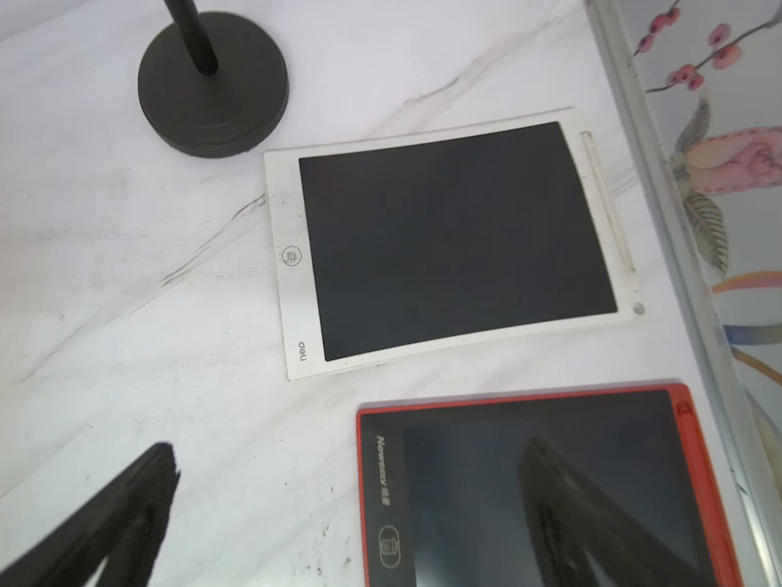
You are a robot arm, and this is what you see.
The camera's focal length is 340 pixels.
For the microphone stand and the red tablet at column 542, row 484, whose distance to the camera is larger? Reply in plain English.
Farther: the microphone stand
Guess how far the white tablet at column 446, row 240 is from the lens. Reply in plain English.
I'd estimate 0.252 m.
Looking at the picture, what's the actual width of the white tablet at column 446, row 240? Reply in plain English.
0.153 m, roughly.
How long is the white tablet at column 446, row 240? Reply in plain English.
Around 0.261 m long.
